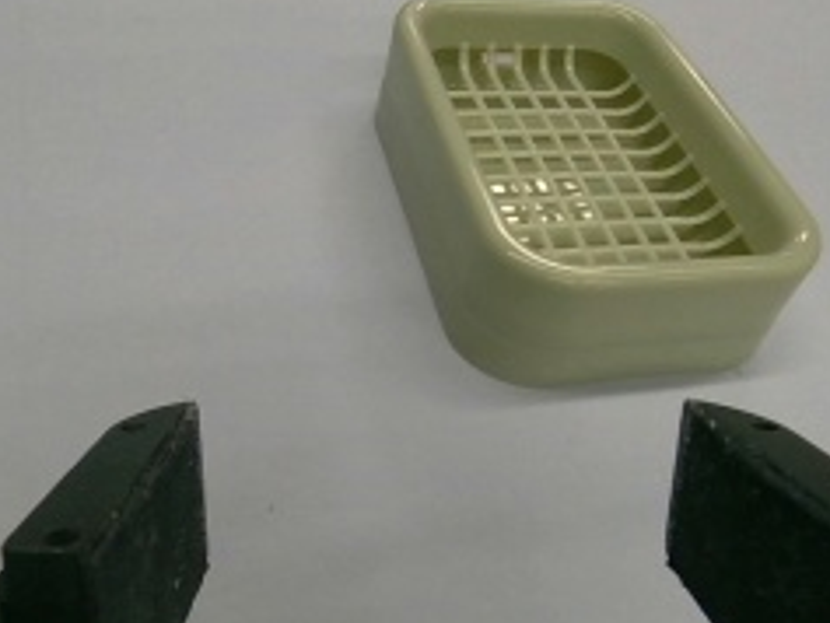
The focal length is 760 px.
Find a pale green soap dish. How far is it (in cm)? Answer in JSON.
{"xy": [614, 232], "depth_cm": 19.5}
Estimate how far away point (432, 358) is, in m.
0.18
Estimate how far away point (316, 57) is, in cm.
25.7
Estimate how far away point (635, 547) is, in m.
0.16
